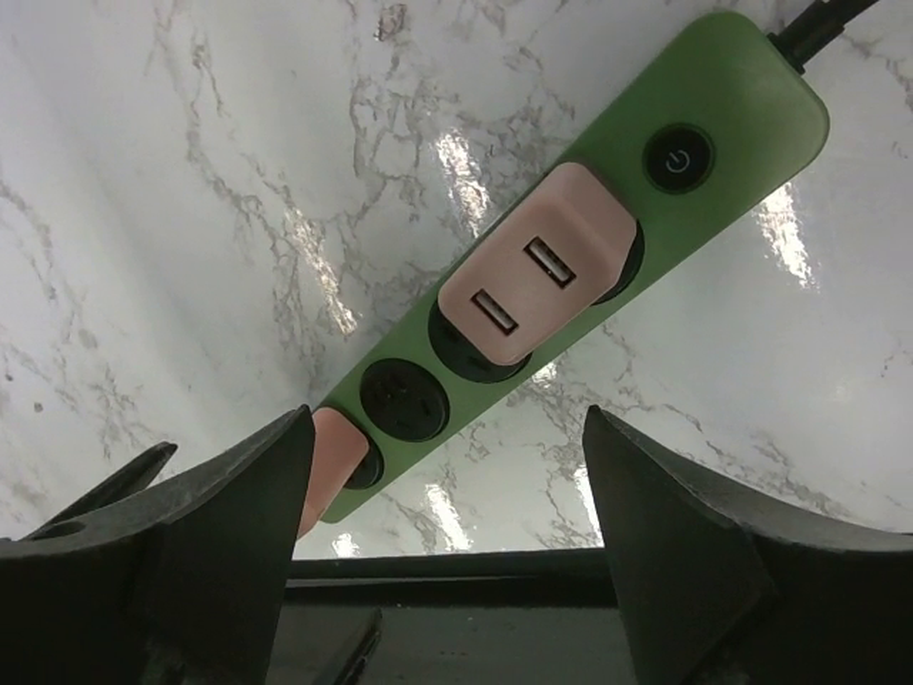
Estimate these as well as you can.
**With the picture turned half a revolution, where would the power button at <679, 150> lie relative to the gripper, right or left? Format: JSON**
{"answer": "left"}

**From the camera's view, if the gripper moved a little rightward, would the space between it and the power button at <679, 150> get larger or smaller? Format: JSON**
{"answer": "smaller"}

